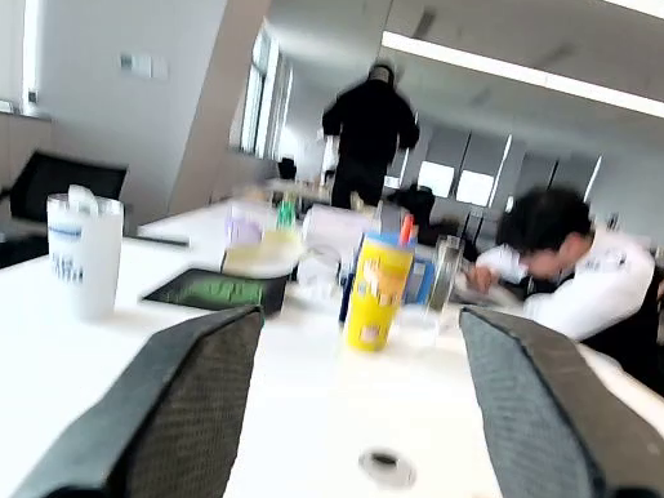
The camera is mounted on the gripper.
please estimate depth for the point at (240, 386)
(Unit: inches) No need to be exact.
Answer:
3 in.
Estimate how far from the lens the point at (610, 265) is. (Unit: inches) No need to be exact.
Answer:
36 in.
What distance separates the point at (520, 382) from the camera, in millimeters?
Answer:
65 mm.
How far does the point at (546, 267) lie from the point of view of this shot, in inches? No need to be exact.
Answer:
39 in.
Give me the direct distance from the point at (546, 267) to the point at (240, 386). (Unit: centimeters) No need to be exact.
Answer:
108 cm.
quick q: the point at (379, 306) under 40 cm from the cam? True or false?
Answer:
False.
